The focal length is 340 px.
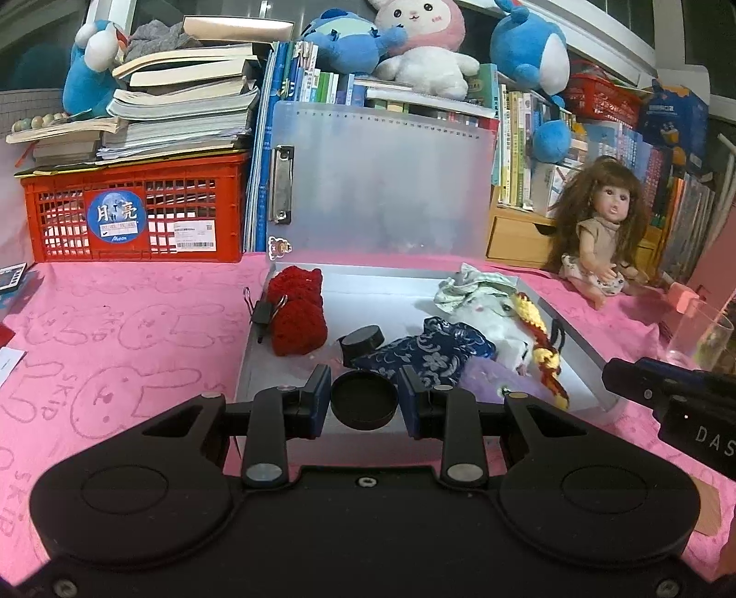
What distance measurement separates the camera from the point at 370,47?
0.417 meters

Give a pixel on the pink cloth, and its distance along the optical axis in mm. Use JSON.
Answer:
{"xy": [115, 350], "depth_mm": 243}

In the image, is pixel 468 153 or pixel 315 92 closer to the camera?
pixel 315 92

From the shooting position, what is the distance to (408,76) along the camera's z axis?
45.7 cm

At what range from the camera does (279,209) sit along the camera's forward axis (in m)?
0.416

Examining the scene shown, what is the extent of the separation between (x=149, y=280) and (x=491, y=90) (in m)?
0.576

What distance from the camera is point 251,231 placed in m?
0.458

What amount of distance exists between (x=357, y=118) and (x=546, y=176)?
0.355 m

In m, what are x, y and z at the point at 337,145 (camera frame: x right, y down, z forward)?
(-0.038, -0.189, 0.421)

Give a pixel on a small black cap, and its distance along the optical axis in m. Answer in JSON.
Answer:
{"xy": [361, 341], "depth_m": 0.265}

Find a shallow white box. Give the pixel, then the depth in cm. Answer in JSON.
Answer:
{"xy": [382, 301], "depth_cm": 36.9}

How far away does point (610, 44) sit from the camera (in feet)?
1.771

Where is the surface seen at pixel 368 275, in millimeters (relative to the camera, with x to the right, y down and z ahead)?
(2, -17, 382)

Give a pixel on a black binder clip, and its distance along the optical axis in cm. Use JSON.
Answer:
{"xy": [263, 315], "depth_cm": 26.7}

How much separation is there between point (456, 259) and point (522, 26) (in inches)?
17.88

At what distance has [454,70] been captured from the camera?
46.5 centimetres

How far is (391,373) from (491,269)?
1.092ft

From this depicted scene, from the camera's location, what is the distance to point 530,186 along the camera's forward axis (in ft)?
1.881

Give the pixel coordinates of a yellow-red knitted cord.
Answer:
(536, 322)

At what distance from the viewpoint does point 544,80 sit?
481 mm

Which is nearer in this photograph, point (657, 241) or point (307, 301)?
point (307, 301)

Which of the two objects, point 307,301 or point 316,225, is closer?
point 307,301

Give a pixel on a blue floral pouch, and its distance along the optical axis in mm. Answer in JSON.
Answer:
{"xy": [428, 354], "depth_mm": 246}
